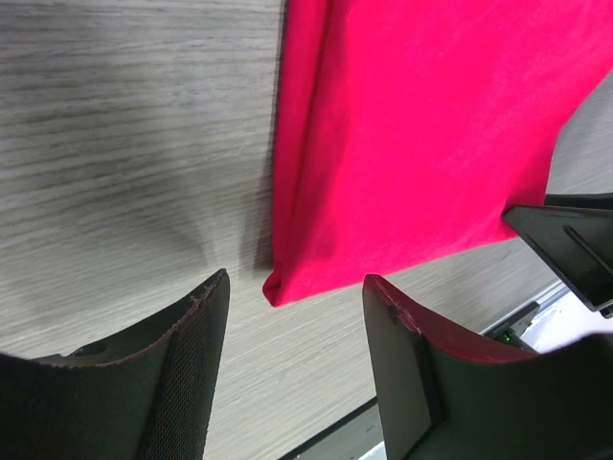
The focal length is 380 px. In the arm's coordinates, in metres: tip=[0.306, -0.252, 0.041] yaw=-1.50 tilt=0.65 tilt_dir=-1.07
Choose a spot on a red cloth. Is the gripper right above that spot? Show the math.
Red cloth: pixel (424, 110)
Going straight down, the gripper lands at: (261, 240)
Gap right in the image ≈ 0.081 m
Gap up in the image ≈ 0.047 m
Image right, in the arm's axes = (cos(yaw), sin(yaw)) = (cos(-1.50), sin(-1.50)) = (0.071, -0.997)
Image up, in the arm's axes = (-sin(yaw), cos(yaw)) = (0.997, 0.071)
Move = gap right * image right + gap up * image up = 0.081 * (0.071, -0.997) + 0.047 * (0.997, 0.071) = (0.053, -0.077) m
Target = tip + move = (0.306, -0.252) + (0.053, -0.077) = (0.359, -0.329) m
Distance to move = sqrt(0.053^2 + (-0.077)^2) = 0.093 m
Lined up (within 0.02 m)? 0.093 >= 0.02, so no
